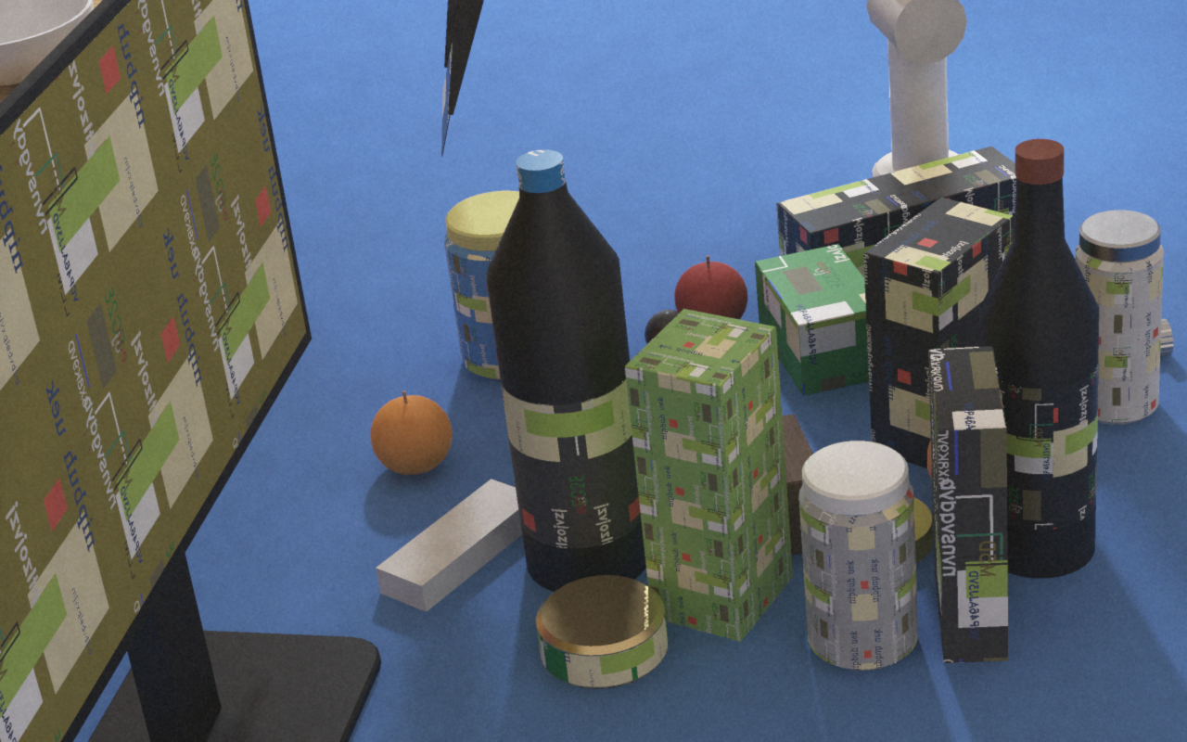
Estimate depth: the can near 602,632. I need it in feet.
4.8 ft
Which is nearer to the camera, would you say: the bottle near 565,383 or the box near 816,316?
The bottle
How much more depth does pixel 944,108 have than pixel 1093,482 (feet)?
1.5 ft
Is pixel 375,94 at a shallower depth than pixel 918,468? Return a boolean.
False
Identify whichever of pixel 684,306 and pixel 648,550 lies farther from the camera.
Pixel 684,306
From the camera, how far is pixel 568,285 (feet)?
4.7 ft
